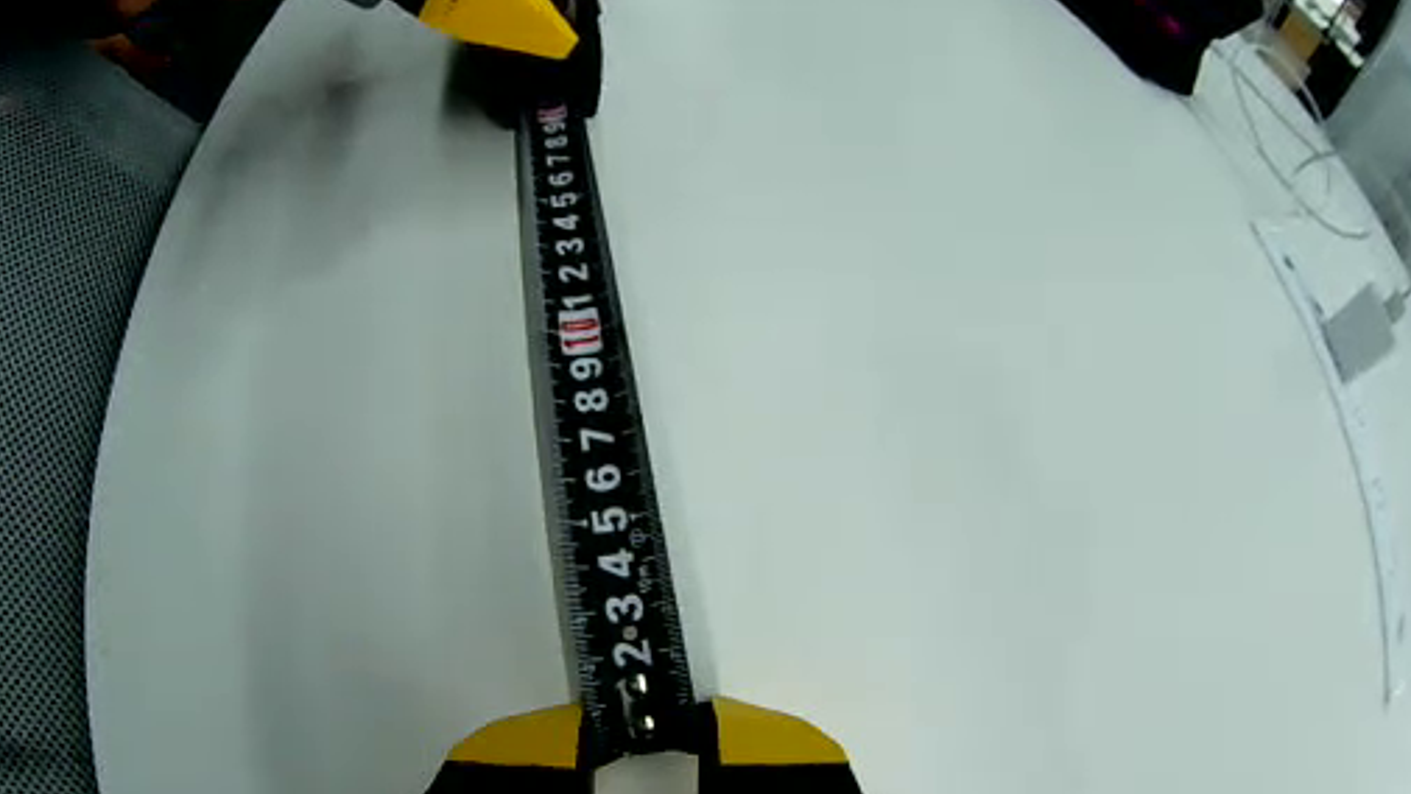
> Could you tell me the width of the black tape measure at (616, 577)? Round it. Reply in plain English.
The black tape measure at (616, 577): about 2 cm.
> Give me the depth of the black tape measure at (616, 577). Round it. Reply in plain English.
It's roughly 12 cm from the lens.
